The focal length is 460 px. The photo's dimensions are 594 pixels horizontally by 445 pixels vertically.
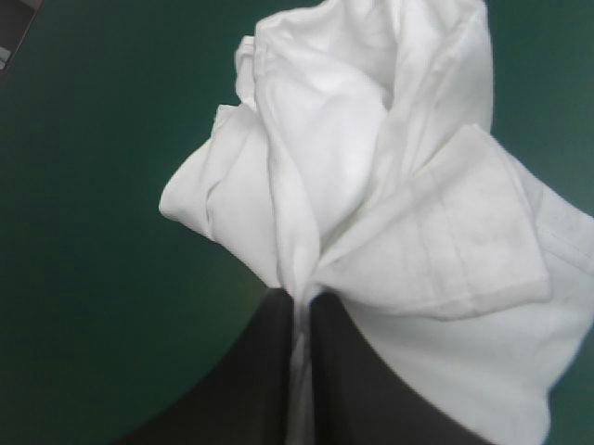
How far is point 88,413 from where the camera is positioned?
383mm

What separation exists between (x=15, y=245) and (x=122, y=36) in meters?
0.250

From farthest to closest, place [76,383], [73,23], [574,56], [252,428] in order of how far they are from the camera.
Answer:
[73,23] → [76,383] → [574,56] → [252,428]

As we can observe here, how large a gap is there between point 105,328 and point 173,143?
0.172 metres

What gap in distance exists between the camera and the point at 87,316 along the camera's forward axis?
0.412 m

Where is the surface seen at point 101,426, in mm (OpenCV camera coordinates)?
(-156, 182, 372)

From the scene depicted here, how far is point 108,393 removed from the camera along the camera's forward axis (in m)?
0.378

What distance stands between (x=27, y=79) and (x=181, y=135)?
28.0 cm

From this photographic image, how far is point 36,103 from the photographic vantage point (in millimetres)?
539

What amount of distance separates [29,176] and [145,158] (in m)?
0.172

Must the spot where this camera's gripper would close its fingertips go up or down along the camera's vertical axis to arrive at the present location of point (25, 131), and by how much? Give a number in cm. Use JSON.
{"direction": "up", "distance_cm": 11.3}

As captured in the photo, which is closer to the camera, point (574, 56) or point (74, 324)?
point (574, 56)

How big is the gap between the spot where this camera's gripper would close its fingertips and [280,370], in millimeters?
39

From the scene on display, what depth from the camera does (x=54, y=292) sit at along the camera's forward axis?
0.441 m

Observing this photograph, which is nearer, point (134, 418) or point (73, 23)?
point (134, 418)

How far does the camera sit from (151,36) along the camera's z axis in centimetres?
47.6

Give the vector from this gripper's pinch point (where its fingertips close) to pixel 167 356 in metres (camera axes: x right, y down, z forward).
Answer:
(-0.101, 0.089, 0.236)

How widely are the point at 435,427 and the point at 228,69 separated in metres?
0.385

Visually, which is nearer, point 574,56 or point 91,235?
point 574,56

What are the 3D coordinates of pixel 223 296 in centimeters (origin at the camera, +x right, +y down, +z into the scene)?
(-5.5, 7.2, 34.8)

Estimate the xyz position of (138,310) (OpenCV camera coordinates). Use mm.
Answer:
(-131, 91, 385)

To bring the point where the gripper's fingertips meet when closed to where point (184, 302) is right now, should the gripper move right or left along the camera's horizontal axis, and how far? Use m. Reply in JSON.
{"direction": "left", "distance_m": 0.090}

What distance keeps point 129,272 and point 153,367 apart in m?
0.086

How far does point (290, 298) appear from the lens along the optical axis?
0.110 meters

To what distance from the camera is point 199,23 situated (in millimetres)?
447

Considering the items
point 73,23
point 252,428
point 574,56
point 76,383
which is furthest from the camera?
point 73,23

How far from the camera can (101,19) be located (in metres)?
0.525
